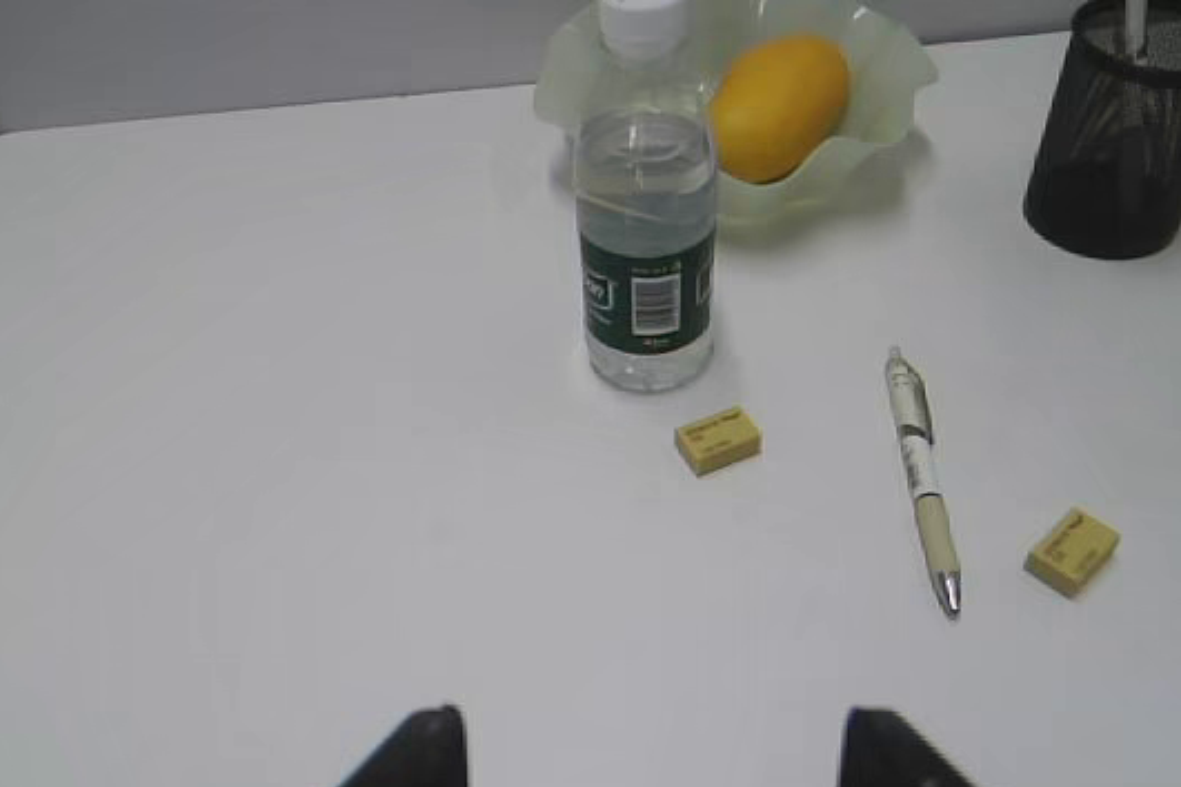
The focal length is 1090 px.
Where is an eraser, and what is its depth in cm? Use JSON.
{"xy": [1082, 543], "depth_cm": 42.1}
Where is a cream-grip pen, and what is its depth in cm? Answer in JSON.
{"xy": [904, 383], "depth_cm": 48.7}
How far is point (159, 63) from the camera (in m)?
0.656
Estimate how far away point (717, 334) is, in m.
0.527
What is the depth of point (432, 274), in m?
0.565
